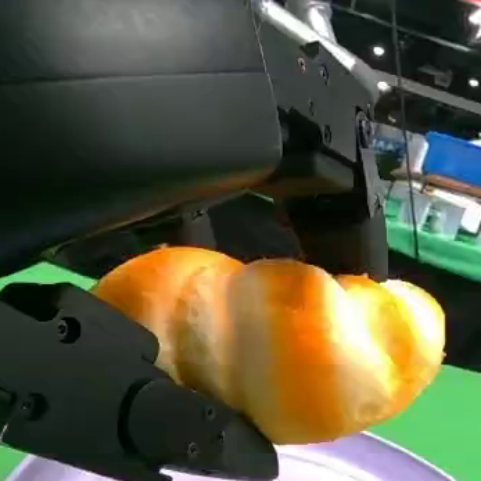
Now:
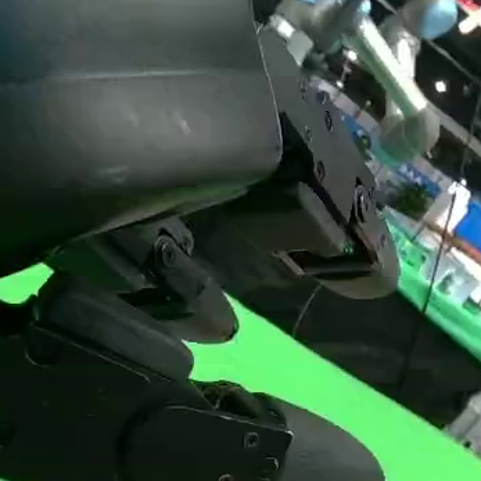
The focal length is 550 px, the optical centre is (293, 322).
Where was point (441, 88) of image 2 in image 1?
[379, 51]
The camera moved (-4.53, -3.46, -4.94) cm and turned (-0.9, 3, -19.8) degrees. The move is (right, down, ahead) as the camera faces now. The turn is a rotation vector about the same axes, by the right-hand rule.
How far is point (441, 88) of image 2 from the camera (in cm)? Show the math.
Same point in image 1: (379, 51)
Lens distortion: small
With the camera's turn undone = (379, 51) rotated by (0.9, -3, 19.8) degrees = (438, 84)
Disparity in y = 84 - 88 = -4 px, too small to triangulate
Depth ≈ 558.5 cm
